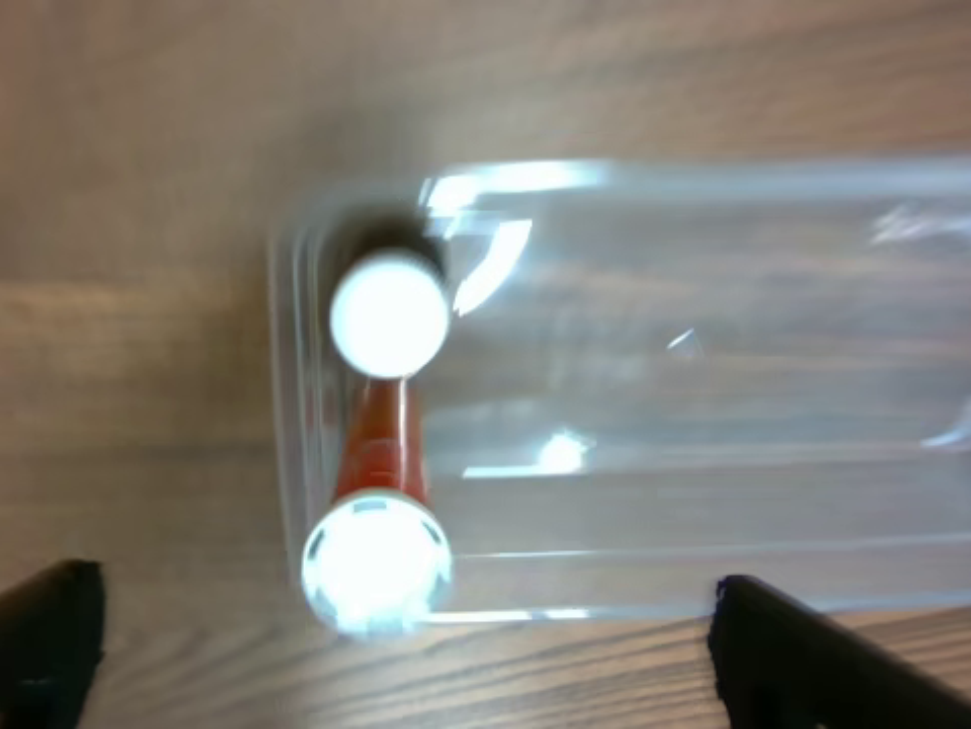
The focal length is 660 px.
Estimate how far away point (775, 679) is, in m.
0.079
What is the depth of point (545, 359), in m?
0.283
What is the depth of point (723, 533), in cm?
30.3
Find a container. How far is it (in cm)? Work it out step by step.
Location: (733, 385)
Edge pixels: (659, 167), (663, 615)
Apparent size = √((663 − 659)² + (615 − 167)²) = 448 px
Physical size ≈ 20.4 cm
Depth = focal length × physical size ÷ apparent size = 660 × 20.4 ÷ 448 = 30.1 cm
